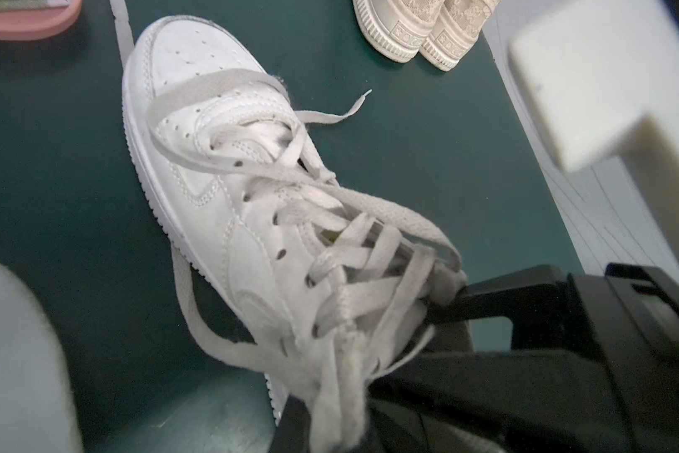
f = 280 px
Q: How close are the fingertips to the shoe near (299,248), distance-wise?
A: 1.8 inches
Q: Gripper needs to face the pink tray near (18,25). What's the shift across and up/down?
A: 5.6 inches left and 4.3 inches up
Q: Quick check: fingertips to the pink tray near (18,25), along the approach axis, how far?
A: 3.7 inches
